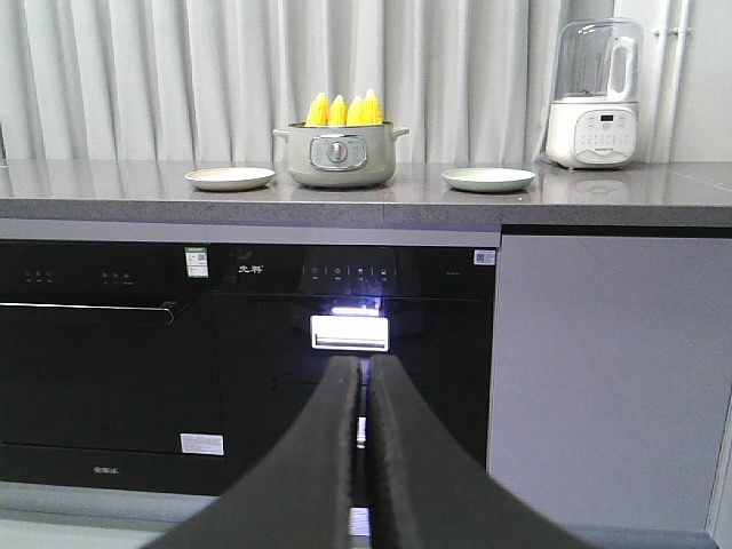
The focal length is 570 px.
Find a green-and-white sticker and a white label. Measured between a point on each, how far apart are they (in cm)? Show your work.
Green-and-white sticker: at (198, 260), depth ≈ 118.4 cm
White label: at (201, 444), depth ≈ 131.5 cm
Offset across the image ≈ 42.6 cm
Depth offset = 131.5 − 118.4 = 13.1 cm
Distance = √(offset across the image² + depth offset²) = √(42.6² + 13.1²) = 44.6 cm
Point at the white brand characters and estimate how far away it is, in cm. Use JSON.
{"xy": [251, 269], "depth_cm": 117.9}
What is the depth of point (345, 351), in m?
1.210
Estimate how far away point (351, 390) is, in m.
0.099
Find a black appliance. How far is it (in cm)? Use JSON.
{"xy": [92, 366], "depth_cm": 127.7}
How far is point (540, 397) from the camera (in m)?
1.185
